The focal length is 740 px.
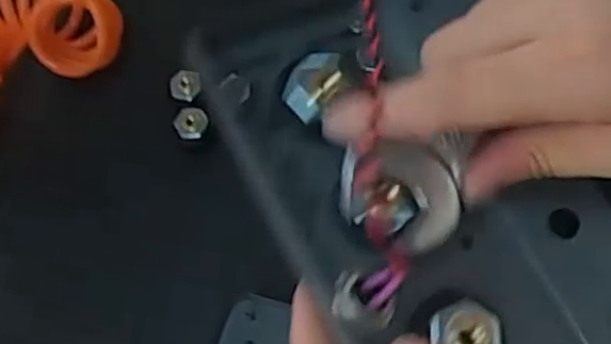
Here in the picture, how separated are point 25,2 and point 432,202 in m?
0.41

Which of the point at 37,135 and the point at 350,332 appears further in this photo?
the point at 37,135

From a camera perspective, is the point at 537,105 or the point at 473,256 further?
the point at 473,256

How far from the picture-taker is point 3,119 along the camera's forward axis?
567 mm

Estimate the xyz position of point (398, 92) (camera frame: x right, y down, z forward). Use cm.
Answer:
(2.8, -2.4, 22.5)

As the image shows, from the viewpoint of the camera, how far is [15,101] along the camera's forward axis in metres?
0.57

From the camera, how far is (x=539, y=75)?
19.9 cm

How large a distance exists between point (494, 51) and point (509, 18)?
0.01 metres

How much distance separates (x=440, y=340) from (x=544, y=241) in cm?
5.4

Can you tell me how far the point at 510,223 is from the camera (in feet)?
0.81

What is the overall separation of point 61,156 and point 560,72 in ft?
1.52

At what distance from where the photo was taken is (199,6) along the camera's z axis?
66.1 cm

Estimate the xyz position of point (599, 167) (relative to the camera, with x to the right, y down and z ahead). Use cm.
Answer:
(8.9, -0.1, 22.0)

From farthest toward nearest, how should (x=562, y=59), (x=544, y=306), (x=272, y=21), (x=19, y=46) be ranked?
1. (x=272, y=21)
2. (x=19, y=46)
3. (x=544, y=306)
4. (x=562, y=59)

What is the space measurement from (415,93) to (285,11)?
0.45m

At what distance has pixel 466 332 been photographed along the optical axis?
222mm

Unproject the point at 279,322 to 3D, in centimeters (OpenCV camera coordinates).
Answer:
(-1.6, 9.7, 47.9)

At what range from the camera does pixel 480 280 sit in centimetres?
24.5

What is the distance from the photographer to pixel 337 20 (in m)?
0.27

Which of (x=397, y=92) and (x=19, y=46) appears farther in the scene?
(x=19, y=46)

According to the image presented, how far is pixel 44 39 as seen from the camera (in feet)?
1.75

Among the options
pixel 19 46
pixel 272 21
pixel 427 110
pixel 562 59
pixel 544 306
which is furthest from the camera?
pixel 272 21

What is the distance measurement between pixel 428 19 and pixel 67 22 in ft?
1.27
